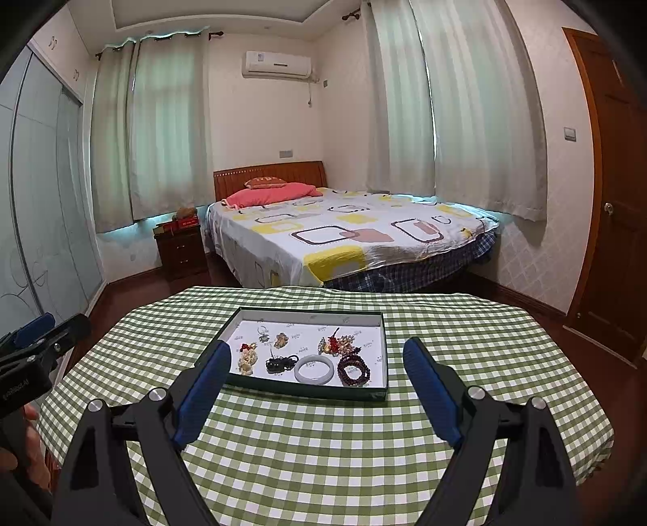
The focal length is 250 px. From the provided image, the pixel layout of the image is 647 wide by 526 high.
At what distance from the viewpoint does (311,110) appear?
8.752 feet

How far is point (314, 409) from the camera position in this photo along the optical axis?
1.122 ft

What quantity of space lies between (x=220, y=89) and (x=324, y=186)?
1.818 m

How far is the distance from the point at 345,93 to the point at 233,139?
137.7 centimetres

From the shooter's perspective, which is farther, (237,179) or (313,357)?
(237,179)

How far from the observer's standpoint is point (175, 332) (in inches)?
21.32

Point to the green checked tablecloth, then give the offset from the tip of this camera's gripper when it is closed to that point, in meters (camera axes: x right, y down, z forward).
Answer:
[323, 452], offset (0.010, 0.197, 0.141)

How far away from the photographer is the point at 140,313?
62.5 centimetres

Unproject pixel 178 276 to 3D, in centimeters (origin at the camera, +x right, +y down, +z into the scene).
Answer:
(-132.7, -1.5, 214.8)

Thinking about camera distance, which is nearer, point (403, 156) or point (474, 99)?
point (474, 99)

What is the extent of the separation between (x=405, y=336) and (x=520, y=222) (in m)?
1.462

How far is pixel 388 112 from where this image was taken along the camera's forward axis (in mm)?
1732

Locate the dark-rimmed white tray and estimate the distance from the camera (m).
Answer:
(375,395), 0.335 m

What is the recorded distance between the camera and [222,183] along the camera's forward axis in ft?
7.834

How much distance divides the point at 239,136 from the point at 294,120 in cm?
73.2

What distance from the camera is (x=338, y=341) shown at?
19.11 inches

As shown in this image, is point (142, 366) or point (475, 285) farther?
point (475, 285)

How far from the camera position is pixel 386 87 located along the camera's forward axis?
162.1cm

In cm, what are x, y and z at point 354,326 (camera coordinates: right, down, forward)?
(8.6, 10.7, 53.0)
